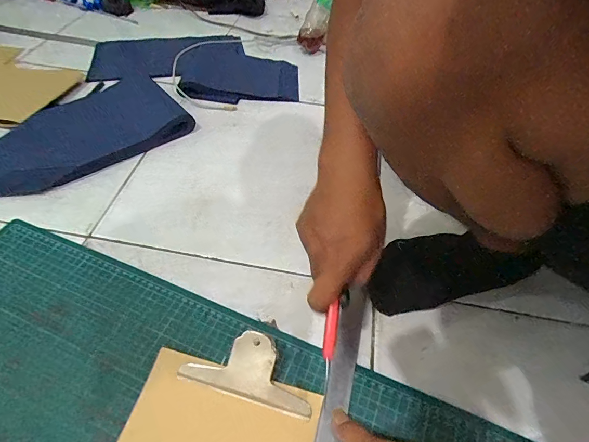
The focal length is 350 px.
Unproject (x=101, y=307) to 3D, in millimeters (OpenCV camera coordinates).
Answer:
(-232, 103, 417)

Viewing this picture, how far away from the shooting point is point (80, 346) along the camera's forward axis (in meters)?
0.390

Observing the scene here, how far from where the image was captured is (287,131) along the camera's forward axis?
25.82 inches

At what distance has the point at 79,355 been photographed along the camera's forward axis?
38.3 centimetres

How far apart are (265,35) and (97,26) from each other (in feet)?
1.358

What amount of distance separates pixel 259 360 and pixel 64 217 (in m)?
0.354

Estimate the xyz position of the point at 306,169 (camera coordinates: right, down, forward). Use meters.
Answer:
(0.020, -0.086, 0.585)

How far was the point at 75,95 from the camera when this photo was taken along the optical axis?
67.6cm

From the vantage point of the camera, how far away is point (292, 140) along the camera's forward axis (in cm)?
64.0

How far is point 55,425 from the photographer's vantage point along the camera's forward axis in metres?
0.342

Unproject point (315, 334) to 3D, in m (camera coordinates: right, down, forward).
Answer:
(0.024, 0.133, 0.412)

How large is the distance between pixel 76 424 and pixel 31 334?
123 millimetres

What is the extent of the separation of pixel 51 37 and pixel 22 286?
656 mm

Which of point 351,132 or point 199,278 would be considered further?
point 199,278

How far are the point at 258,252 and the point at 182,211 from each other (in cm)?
13.8

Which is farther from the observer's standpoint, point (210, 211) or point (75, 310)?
point (210, 211)

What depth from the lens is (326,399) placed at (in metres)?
0.360

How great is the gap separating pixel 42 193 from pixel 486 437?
0.644 meters

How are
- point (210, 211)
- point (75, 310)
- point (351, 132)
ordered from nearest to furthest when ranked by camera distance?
point (351, 132)
point (75, 310)
point (210, 211)

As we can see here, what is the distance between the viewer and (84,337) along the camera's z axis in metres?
0.396

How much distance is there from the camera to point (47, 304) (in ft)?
1.371

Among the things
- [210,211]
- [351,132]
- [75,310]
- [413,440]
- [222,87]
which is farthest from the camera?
[222,87]

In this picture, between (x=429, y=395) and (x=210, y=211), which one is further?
(x=210, y=211)
